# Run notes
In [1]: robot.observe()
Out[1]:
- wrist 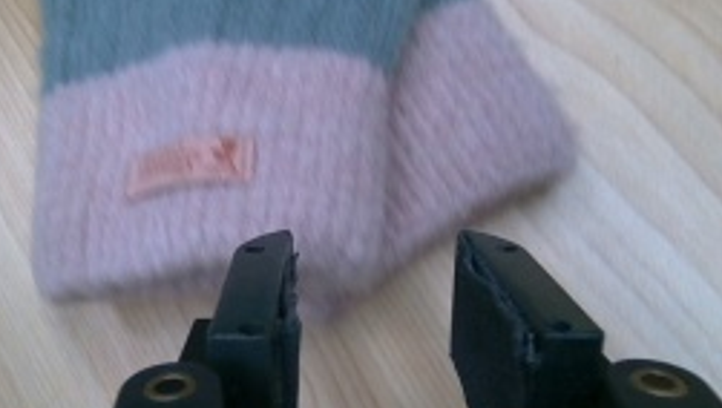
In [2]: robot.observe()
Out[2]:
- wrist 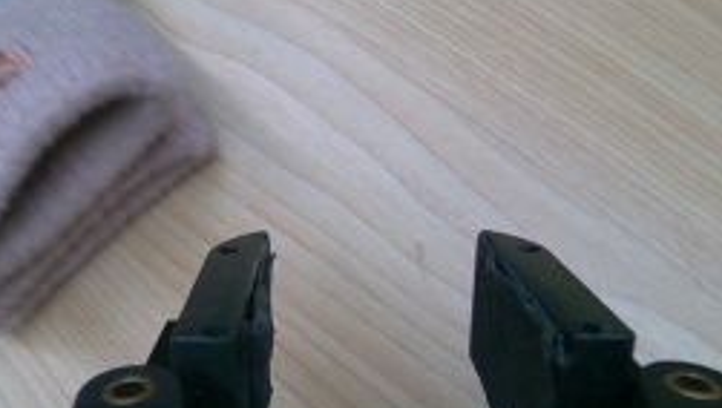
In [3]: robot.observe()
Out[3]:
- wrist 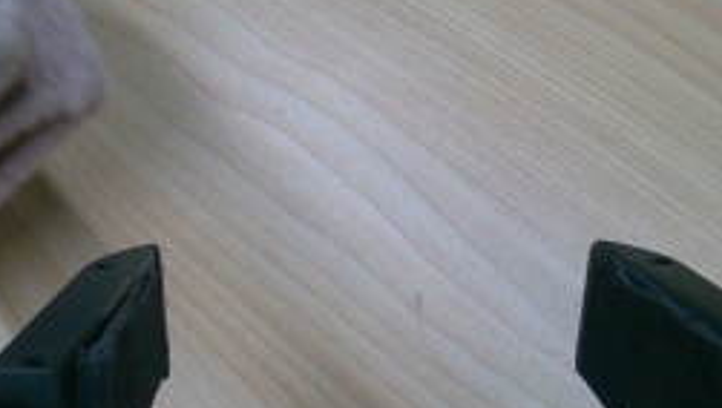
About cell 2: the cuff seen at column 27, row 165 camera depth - 12.5 centimeters
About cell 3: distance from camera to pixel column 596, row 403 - 15.7 centimeters
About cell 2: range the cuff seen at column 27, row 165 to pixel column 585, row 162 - 13.8 centimeters
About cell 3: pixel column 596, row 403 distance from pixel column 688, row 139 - 8.7 centimeters
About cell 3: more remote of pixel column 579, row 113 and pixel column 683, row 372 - pixel column 579, row 113
